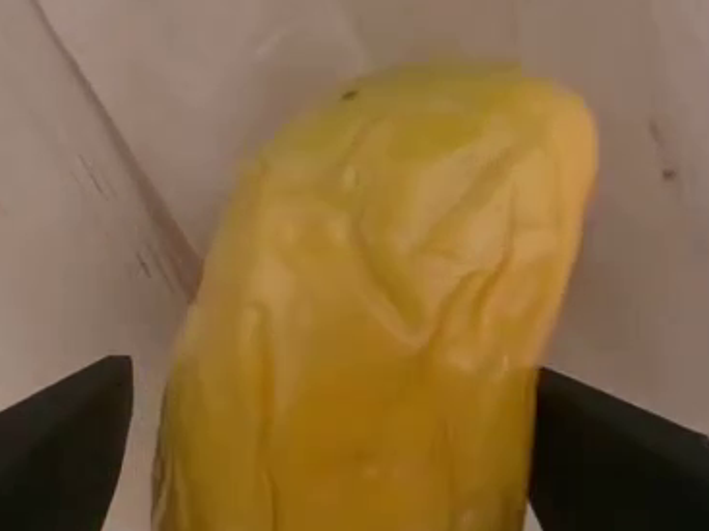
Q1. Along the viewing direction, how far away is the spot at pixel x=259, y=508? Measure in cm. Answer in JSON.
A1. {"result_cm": 8.0}

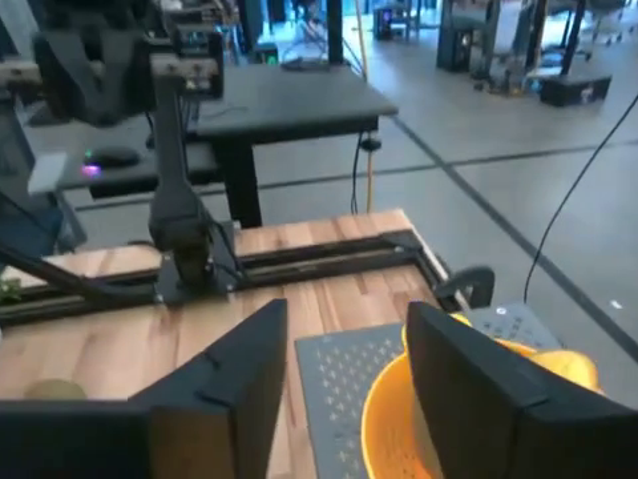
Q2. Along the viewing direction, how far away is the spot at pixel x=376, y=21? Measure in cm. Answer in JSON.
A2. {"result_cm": 614.1}

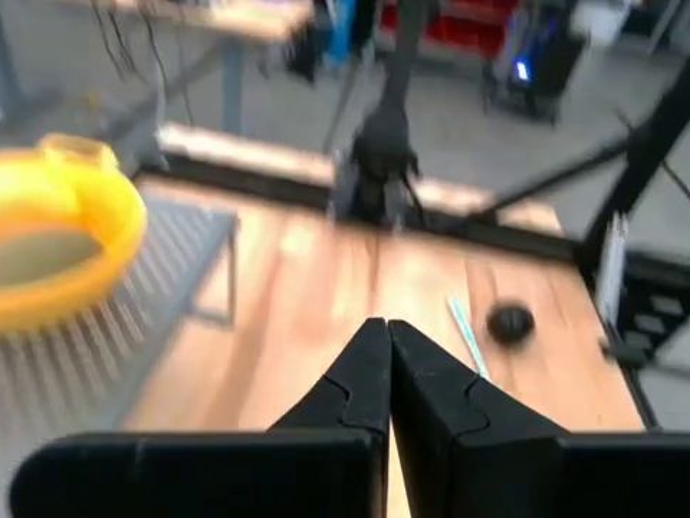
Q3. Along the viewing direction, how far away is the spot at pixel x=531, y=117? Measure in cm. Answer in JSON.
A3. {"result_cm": 388.0}

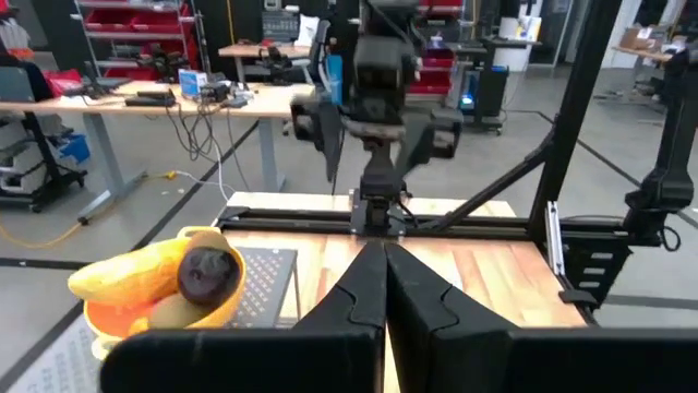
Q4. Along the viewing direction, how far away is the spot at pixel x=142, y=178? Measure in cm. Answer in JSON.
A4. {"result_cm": 291.2}

